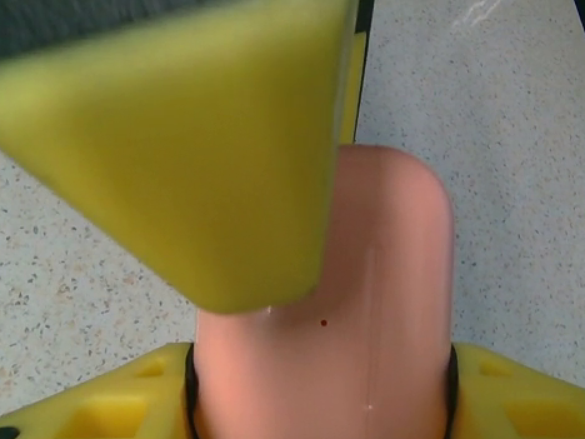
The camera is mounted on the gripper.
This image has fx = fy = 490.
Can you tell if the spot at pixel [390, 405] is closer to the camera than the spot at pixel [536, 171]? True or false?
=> True
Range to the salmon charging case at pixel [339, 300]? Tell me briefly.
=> About 77 mm.
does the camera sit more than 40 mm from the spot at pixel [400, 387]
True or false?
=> True
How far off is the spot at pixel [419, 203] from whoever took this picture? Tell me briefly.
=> The spot at pixel [419, 203] sits about 78 mm away.
